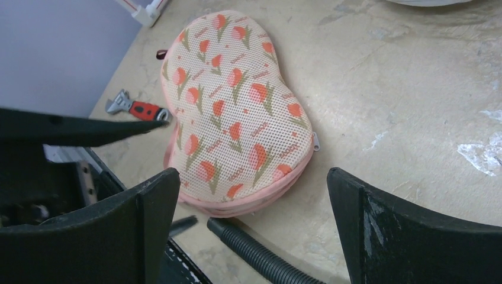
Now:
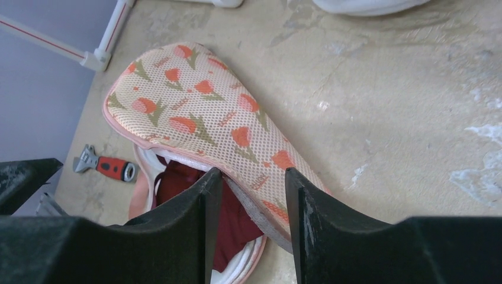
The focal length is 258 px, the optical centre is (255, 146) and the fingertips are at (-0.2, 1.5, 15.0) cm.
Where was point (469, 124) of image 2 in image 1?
[483, 108]
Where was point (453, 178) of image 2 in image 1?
[461, 149]
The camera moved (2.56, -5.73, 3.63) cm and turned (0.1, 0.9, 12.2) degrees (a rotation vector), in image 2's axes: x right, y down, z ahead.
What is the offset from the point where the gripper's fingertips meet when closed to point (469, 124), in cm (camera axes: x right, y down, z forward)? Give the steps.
Same point in image 1: (483, 108)
Lens distortion: small
Without the rotation = (483, 108) rotated by (-0.1, -0.9, -12.2) degrees = (463, 63)
Shift in y = 63 - 124 = -61 px
Pixels from centre = 63 - 146 = -83 px
Depth = (focal length · move down - pixels from centre · move ahead) / shift = (258 · (-5.73) - (-83) · 3.63) / (-61) = (-1478.34 - (-301.29)) / (-61) = -1177.05 / (-61) = 19.3 cm
Right of the camera ≈ 16.2 cm
Down from the camera ≈ -1.7 cm
From the fingertips = (right, down, depth) - fingertips = (16.2, -1.7, 19.3) - (-0.2, 1.5, 15.0) = (16.4, -3.2, 4.3) cm
Between the fingers? no
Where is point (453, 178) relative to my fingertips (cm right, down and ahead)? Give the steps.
Same point in image 1: (461, 149)
Lens distortion: small
Without the rotation = (461, 149) rotated by (-0.1, -0.9, -12.2) degrees = (451, 107)
Shift in y = 107 - 178 = -71 px
Pixels from centre = 107 - 146 = -39 px
Depth = (focal length · move down - pixels from centre · move ahead) / shift = (258 · (-5.73) - (-39) · 3.63) / (-71) = (-1478.34 - (-141.57)) / (-71) = -1336.77 / (-71) = 18.8 cm
Right of the camera ≈ 14.6 cm
Down from the camera ≈ 2.4 cm
From the fingertips = (right, down, depth) - fingertips = (14.6, 2.4, 18.8) - (-0.2, 1.5, 15.0) = (14.8, 0.9, 3.8) cm
Between the fingers? no
